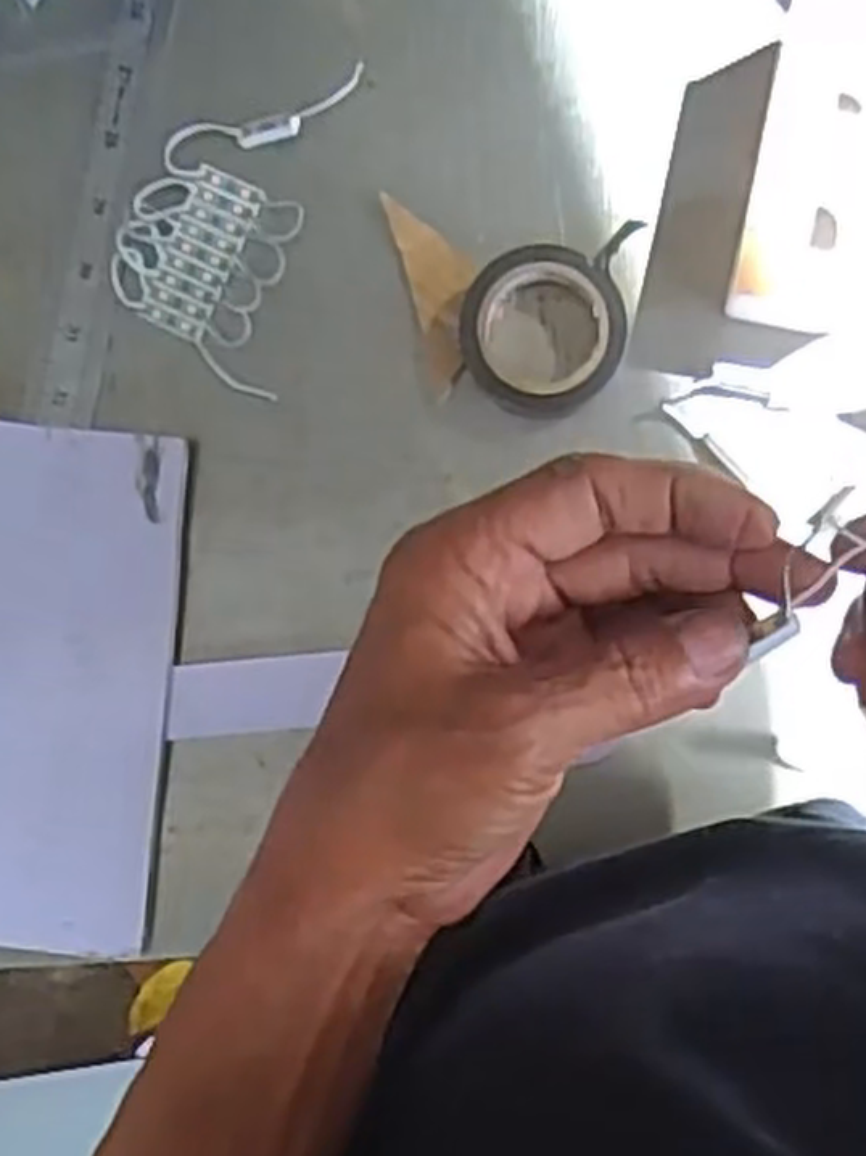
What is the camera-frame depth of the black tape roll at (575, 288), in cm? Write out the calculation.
Opposite edges: (549, 243), (549, 418)
Real size across the view ≈ 6.4 cm
Size in pixels = 418 - 243 = 175 px
Focal length ≈ 1260 px
Distance = focal length · real size / size in pixels = 1260 · 6.4 / 175 = 46.1 cm
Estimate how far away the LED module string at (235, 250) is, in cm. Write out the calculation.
Opposite edges: (359, 60), (266, 401)
Real size across the view ≈ 13.3 cm
Size in pixels = √((359 - 266)² + (401 - 60)²) = 353 px
Distance = focal length · real size / size in pixels = 1260 · 13.3 / 353 = 47.5 cm
